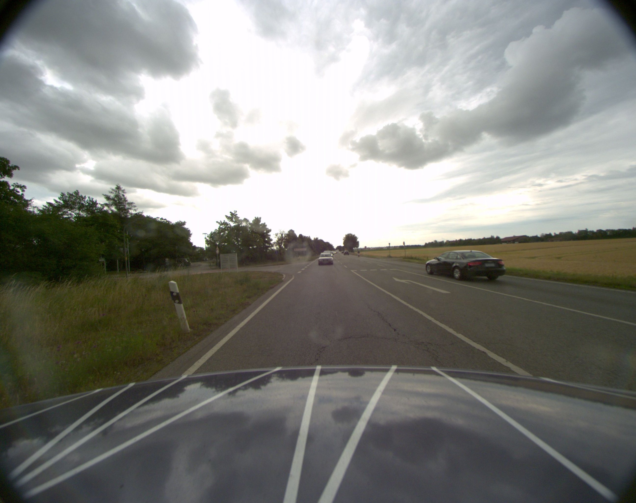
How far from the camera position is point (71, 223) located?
11.1 meters

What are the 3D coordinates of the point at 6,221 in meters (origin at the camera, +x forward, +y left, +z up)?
(9.10, 12.75, 1.32)

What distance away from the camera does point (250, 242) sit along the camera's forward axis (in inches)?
1578

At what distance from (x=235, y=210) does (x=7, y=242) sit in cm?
3194

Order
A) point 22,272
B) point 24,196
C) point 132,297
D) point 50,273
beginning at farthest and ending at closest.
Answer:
point 24,196
point 50,273
point 22,272
point 132,297

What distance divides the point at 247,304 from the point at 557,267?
69.8 feet

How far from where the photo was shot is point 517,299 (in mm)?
7073

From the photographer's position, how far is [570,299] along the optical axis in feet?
22.7

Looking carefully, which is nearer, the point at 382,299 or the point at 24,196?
the point at 382,299

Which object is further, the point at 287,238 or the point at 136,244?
the point at 287,238

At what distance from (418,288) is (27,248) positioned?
1718 centimetres

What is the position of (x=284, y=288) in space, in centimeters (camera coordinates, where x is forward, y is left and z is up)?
(1059, 165, -165)

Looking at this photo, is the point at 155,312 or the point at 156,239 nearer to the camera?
the point at 155,312

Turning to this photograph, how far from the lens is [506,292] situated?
8.20 meters

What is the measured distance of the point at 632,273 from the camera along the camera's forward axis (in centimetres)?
1164

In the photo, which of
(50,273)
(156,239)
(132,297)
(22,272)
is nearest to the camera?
(132,297)

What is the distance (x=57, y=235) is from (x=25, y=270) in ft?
6.75

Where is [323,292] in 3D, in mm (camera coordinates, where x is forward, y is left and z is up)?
(9387, -188, -1601)

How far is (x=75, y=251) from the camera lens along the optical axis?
11148 millimetres

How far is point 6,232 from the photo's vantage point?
906 cm

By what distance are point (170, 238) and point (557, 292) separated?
198 feet

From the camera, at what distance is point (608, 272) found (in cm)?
1259

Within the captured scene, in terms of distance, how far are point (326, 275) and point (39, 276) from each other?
47.0ft
